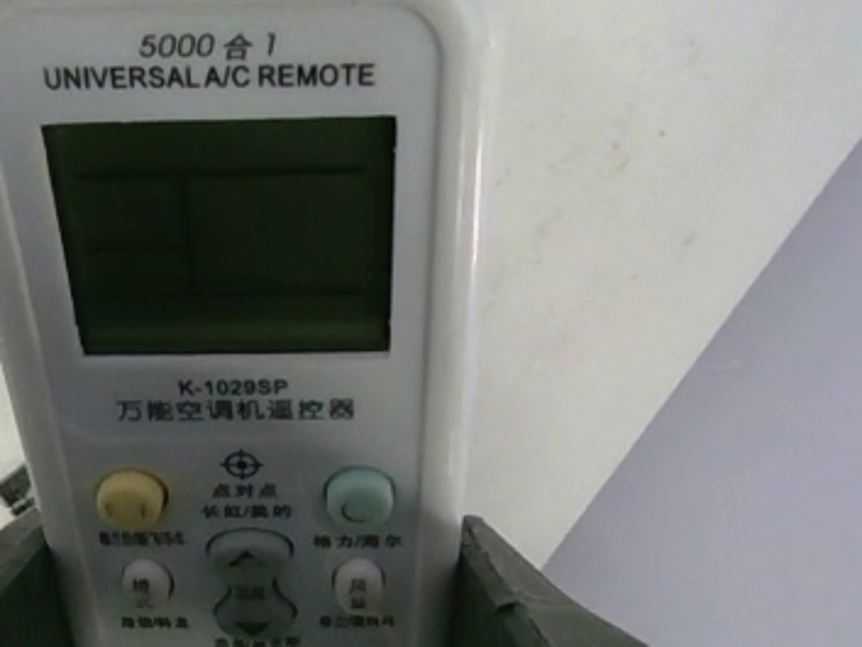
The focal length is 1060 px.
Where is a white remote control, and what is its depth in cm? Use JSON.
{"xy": [208, 54], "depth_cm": 8.5}
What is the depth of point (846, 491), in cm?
77.4
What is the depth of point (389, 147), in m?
0.090
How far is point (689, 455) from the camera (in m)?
0.832
